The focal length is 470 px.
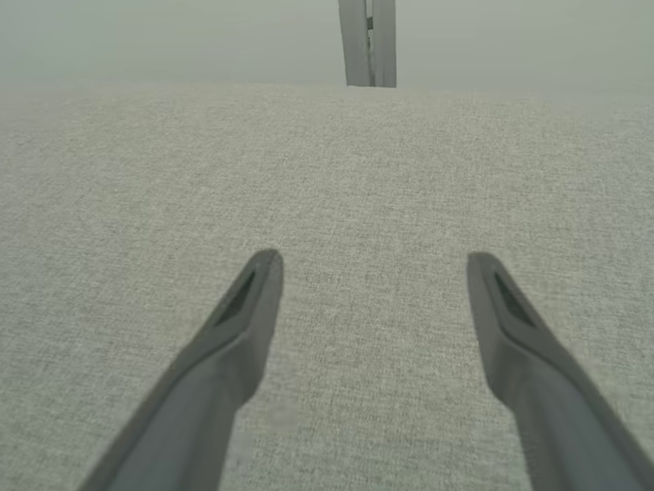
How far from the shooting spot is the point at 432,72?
0.65 metres

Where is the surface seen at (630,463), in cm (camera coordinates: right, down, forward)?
(4.0, 2.9, 5.9)

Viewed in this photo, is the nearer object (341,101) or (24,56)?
(341,101)

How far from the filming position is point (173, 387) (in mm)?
75

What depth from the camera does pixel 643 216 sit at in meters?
0.22

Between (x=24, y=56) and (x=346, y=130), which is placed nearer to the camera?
(x=346, y=130)

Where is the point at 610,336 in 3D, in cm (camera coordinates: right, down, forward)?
(11.1, 3.6, 17.6)

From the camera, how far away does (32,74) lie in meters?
0.83

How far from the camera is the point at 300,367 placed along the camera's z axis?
18.2cm

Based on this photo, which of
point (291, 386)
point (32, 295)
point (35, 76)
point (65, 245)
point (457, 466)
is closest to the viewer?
point (457, 466)

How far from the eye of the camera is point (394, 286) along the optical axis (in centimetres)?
20.5

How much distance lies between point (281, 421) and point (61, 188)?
221mm

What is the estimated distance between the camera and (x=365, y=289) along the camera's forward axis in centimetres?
20.5

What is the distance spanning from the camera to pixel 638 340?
0.569 ft

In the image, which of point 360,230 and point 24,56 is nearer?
point 360,230

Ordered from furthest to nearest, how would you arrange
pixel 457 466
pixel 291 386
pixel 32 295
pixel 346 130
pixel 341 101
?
pixel 341 101 > pixel 346 130 > pixel 32 295 > pixel 291 386 > pixel 457 466

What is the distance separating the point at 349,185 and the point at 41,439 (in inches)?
7.08

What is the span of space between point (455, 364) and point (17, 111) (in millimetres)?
428

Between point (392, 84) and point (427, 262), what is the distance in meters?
0.53

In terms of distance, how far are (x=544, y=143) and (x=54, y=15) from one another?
787mm

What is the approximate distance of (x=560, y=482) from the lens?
62 millimetres

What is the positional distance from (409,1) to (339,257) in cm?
50.6

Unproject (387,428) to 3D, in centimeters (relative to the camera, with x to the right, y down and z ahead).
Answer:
(2.1, 6.3, 16.2)
